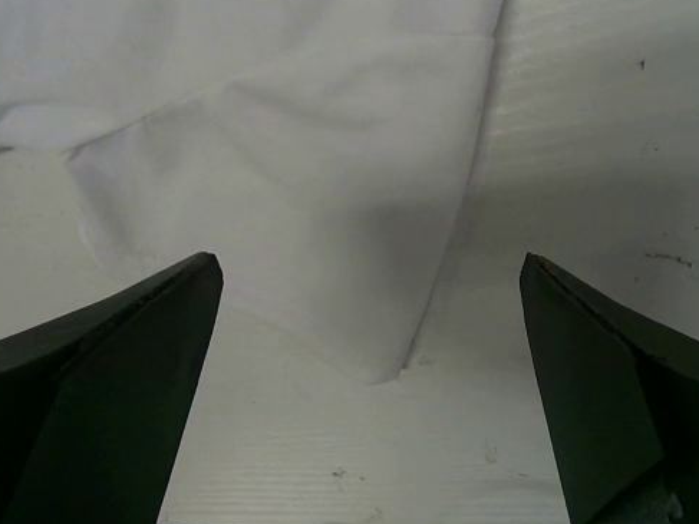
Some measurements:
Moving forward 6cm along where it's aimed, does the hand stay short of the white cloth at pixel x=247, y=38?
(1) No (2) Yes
2
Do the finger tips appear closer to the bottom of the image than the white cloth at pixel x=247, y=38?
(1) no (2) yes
2
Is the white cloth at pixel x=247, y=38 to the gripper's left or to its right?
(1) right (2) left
2
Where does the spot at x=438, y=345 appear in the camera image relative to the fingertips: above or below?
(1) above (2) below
2
